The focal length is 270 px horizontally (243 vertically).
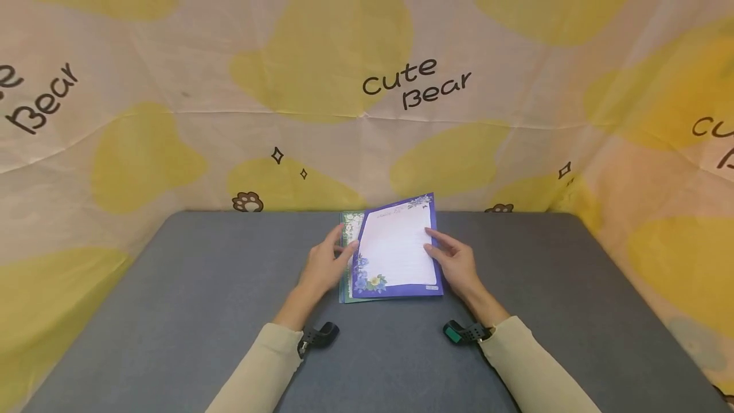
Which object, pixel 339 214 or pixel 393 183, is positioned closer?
pixel 393 183

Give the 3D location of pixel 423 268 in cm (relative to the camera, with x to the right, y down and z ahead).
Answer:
(9.7, 13.1, 50.6)

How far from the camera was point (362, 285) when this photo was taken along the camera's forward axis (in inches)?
20.01

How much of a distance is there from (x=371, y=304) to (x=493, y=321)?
8.11 inches

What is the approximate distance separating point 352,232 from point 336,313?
20.0 cm

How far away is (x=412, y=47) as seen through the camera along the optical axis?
42.6 cm

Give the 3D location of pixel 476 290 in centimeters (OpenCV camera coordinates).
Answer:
(17.8, 15.9, 45.8)

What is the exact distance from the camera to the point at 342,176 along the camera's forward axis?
61.3 cm

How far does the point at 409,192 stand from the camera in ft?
2.09

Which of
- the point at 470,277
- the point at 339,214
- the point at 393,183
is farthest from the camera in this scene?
the point at 339,214

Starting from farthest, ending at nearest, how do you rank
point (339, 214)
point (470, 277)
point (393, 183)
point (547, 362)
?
point (339, 214)
point (393, 183)
point (470, 277)
point (547, 362)

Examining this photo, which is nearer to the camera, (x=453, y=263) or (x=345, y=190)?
(x=453, y=263)

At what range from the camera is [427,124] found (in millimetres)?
518

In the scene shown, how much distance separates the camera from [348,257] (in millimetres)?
501

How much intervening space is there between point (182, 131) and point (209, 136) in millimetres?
48

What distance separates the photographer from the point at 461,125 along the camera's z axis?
1.692ft

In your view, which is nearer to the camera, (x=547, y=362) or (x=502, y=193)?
(x=547, y=362)

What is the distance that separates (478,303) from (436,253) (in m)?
0.11

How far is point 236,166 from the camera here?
0.60 meters

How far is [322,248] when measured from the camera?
19.47 inches

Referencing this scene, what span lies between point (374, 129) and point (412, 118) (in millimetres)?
77

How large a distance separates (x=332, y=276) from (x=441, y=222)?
1.143 feet

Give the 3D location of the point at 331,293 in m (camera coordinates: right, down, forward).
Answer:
(-0.074, 0.183, 0.513)
